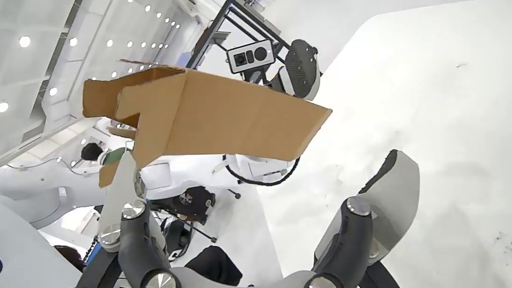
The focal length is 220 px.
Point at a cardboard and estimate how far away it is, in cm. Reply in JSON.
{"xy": [180, 110], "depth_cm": 17.5}
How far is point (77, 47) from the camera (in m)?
3.936
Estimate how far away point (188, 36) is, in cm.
538.6
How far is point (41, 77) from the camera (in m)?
3.537
